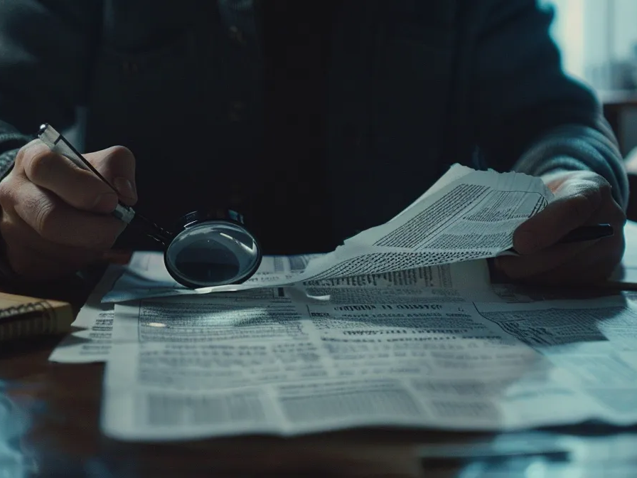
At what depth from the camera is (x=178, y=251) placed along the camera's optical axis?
0.66 m

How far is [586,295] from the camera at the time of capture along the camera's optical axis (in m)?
0.69

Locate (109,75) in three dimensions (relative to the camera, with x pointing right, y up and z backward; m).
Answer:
(-0.28, 0.22, -1.14)

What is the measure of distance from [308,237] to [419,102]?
253mm

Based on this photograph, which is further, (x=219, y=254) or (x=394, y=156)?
(x=394, y=156)

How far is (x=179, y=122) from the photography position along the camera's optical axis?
116 cm

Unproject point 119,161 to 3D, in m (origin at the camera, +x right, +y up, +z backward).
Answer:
(-0.14, 0.06, -0.63)

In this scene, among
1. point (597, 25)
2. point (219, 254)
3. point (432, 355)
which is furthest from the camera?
point (597, 25)

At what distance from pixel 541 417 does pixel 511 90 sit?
87cm

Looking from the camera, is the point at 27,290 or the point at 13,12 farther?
the point at 13,12

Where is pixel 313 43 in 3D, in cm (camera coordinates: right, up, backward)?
(-1, 27, -119)

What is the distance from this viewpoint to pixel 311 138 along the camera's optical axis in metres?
1.19

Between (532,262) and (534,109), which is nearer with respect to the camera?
(532,262)

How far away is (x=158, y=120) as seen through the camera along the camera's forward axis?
45.7 inches

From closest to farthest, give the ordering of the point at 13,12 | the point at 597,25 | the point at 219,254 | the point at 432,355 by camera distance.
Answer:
1. the point at 432,355
2. the point at 219,254
3. the point at 13,12
4. the point at 597,25

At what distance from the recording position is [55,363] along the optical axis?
46 centimetres

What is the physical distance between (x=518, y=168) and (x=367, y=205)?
0.30 meters

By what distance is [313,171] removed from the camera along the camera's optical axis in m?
1.20

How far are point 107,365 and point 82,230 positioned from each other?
8.6 inches

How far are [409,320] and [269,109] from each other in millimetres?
665

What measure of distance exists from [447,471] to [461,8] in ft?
3.40

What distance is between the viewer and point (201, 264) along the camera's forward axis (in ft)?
2.18

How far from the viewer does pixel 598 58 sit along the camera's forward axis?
117 inches
